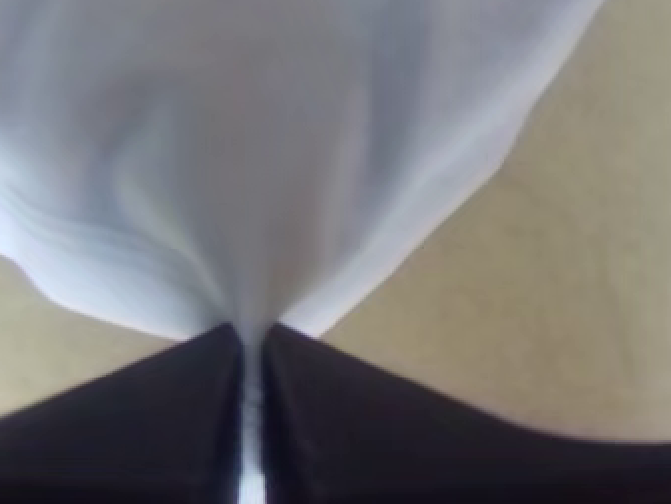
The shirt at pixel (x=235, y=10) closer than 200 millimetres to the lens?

yes

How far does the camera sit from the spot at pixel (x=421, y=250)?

about 158 millimetres

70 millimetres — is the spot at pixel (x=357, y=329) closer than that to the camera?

no

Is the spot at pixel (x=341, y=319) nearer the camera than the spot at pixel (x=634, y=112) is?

yes

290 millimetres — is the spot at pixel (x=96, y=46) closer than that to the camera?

yes

